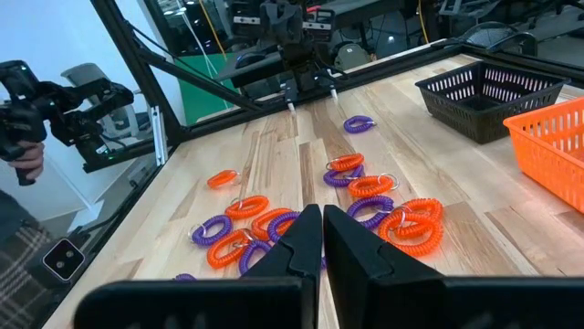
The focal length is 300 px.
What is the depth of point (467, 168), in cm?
33.8
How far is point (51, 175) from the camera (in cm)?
242.9
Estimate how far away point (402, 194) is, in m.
0.335
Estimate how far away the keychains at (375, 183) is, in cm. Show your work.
Physical size ≈ 5.5 cm
Endpoints: (348, 191), (393, 179)
Size in pixels = √((393 − 348)² + (191 − 179)²) = 47 px
Depth = focal length × physical size / size in pixels = 300 × 5.5 / 47 = 35.1 cm
